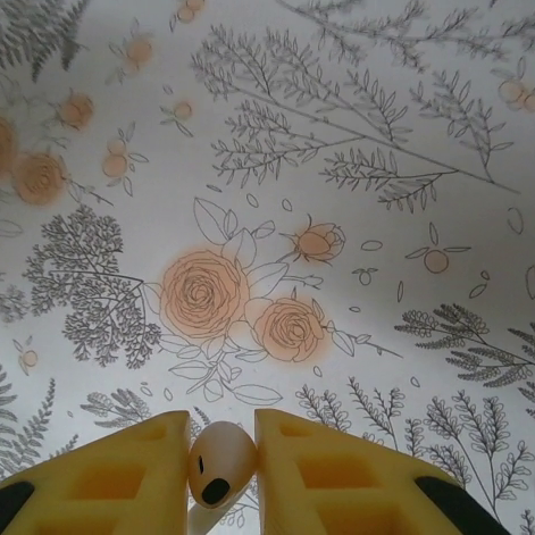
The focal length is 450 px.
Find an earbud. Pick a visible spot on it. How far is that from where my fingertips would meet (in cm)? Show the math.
Where the fingertips would meet: pixel (222, 431), depth ≈ 9.3 cm
Earbud: pixel (222, 458), depth ≈ 7.7 cm
Ahead = object depth - fingertip depth = 7.7 - 9.3 = -1.6 cm
Right of the fingertips ≈ 0.0 cm
Down from the fingertips ≈ -0.1 cm
Straight-line distance = √(ahead² + right² + down²) = √((-1.6)² + 0.0² + (-0.1)²) = 1.6 cm
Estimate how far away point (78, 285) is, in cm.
21.4
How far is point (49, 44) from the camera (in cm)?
23.8
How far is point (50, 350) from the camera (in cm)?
21.2
